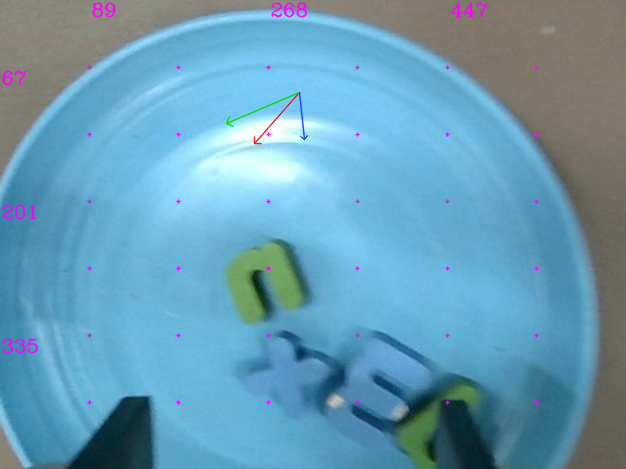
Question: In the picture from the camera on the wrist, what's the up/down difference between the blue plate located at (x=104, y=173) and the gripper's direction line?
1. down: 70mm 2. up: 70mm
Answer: 2

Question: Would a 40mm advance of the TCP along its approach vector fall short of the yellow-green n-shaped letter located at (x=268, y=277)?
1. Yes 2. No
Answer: 1

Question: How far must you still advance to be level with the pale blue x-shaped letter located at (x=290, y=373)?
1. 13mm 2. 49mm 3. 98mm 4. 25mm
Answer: 2

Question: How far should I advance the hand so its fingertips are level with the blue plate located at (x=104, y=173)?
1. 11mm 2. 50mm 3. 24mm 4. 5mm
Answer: 2

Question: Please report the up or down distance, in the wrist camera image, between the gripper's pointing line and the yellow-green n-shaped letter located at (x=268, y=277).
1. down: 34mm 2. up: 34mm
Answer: 2

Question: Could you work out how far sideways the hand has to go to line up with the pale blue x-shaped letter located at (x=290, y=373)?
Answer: left: 4mm

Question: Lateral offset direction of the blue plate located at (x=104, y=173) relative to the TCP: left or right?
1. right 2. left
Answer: 2

